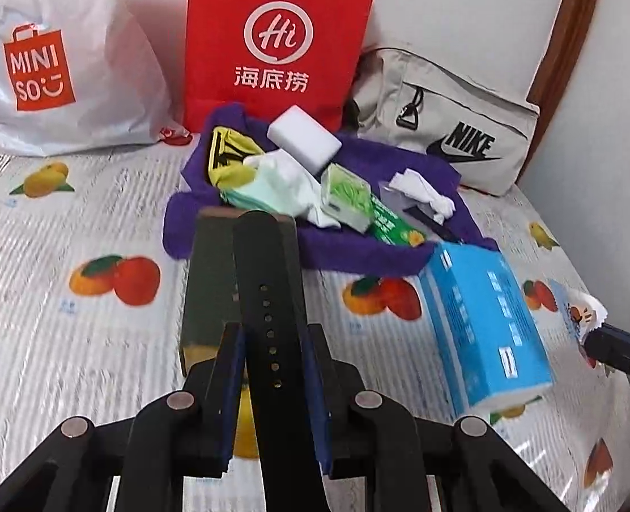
Query: Quick check: how far is the spot at pixel (527,167) from the spot at pixel (496,319)?
(A) 30.3 cm (B) 14.3 cm (C) 64.3 cm
Result: (C) 64.3 cm
Query: Give me the depth of the spot at pixel (527,167).
(A) 41.1 cm (B) 72.1 cm
Result: (B) 72.1 cm
Query: Would you say the spot at pixel (355,398) or the spot at pixel (496,319) is farther from the camera?
(A) the spot at pixel (496,319) (B) the spot at pixel (355,398)
Result: (A) the spot at pixel (496,319)
